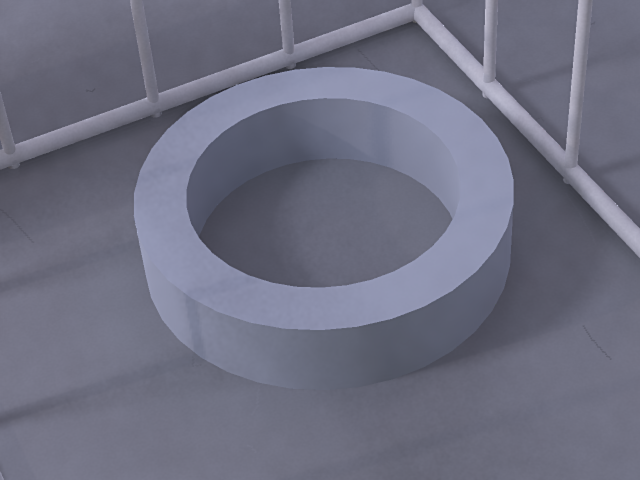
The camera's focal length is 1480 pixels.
Is the roll of tape more than 51mm wide, edge to edge? (Y/N)
Y.

In this picture, how far from the camera is the roll of tape? Use mm. Roughly is fine.
375mm.

